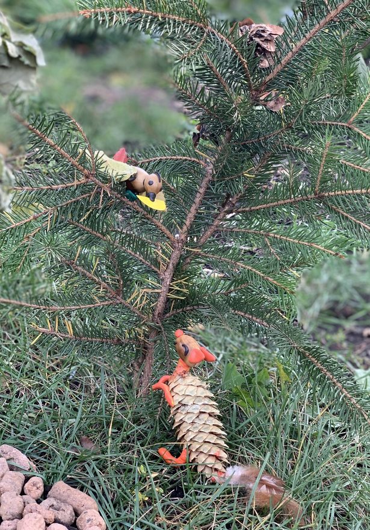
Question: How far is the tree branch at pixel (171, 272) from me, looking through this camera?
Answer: 32 inches

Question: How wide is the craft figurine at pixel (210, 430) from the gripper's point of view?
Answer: 3 inches

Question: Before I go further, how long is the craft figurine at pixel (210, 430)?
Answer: 9 inches

